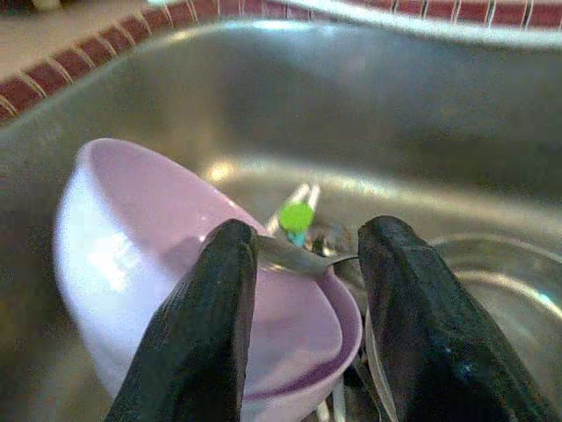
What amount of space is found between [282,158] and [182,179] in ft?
0.349

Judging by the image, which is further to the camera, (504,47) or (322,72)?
(322,72)

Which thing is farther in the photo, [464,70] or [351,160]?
[351,160]

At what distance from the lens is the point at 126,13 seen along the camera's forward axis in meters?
0.265

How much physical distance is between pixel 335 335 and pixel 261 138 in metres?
0.182

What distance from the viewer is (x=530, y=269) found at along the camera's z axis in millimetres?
230

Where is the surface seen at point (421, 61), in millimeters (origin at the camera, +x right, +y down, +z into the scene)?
(91, -92, 222)

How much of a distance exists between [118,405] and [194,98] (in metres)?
0.256

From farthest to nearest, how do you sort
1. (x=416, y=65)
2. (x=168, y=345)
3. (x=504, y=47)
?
(x=416, y=65)
(x=504, y=47)
(x=168, y=345)

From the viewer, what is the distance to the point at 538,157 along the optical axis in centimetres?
23.4

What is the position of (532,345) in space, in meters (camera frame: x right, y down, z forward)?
(0.155, 0.085, 0.213)

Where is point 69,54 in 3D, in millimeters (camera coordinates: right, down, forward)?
(-134, -98, 223)

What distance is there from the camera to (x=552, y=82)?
20.1cm

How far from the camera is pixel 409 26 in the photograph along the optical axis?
0.710 feet

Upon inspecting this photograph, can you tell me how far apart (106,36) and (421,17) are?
20.9 centimetres

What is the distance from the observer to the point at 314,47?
0.802ft

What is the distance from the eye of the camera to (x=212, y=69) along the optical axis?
27.0 centimetres

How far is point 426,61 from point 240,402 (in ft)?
0.736

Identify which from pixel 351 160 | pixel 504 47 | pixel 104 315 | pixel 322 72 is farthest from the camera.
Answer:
pixel 351 160

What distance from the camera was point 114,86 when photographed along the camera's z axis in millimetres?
237

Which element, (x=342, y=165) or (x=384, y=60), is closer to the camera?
(x=384, y=60)

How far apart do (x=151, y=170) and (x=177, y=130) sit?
0.310 ft

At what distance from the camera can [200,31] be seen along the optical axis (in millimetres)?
258
